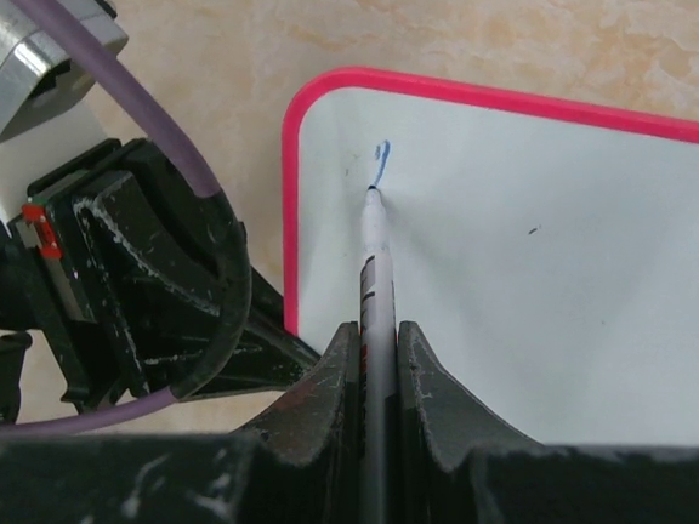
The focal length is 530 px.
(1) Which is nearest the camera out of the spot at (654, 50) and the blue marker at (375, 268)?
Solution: The blue marker at (375, 268).
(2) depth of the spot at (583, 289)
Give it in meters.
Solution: 0.187 meters.
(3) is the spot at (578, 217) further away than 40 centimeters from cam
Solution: No.
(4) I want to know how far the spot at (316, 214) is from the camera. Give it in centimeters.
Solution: 19.0 centimeters.
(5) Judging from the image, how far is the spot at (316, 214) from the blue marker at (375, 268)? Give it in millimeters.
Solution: 45 millimeters.
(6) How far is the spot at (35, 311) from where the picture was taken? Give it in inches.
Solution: 7.8 inches.
